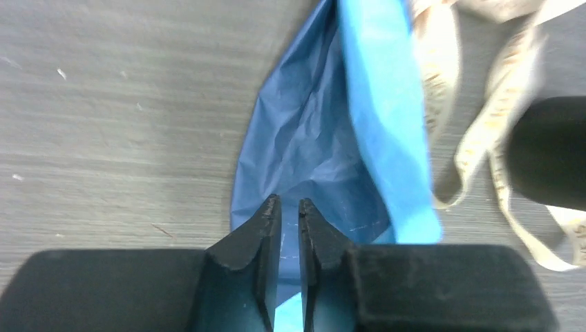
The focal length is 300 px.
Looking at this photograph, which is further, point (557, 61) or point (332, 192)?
point (557, 61)

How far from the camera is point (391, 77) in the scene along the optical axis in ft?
0.536

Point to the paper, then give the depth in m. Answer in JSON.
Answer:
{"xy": [311, 138], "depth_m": 0.227}

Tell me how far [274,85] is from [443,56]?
4.34 inches

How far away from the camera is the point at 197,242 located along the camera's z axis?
221mm

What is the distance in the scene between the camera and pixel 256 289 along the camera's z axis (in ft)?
0.224

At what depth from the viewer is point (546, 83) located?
0.896ft

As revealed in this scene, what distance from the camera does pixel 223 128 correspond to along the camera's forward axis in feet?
0.706

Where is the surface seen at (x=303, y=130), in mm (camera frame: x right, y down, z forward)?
(8, -28, 225)

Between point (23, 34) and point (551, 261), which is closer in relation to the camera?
point (23, 34)

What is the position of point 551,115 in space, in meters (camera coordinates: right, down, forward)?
(0.213, -0.044, 0.244)

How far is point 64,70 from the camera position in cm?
18.9

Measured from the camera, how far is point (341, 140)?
23.2cm

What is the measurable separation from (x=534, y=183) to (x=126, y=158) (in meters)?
0.323

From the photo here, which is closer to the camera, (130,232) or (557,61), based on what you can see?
(130,232)

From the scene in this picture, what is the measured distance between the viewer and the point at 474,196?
0.888 ft

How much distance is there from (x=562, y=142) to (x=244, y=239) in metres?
0.264

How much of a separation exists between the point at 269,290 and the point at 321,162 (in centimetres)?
14.8
